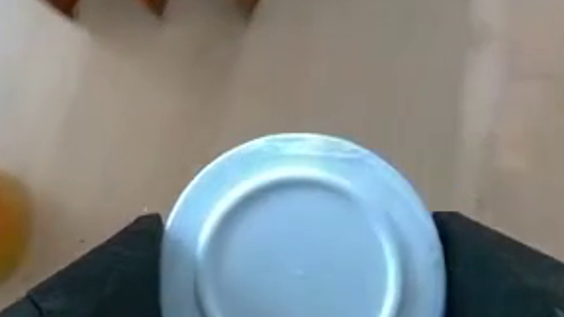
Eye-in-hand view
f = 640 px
At what distance from the camera does the point at (476, 100) appear? I need it in millimetres.
361
What's the straight distance from the point at (277, 26) over to the point at (476, 100)? I need it in millimetres.
173
i need the depth for the point at (519, 255)
I need it in millimetres.
88
Estimate how far from the lens the point at (386, 112) is. I need it in millimetres.
215
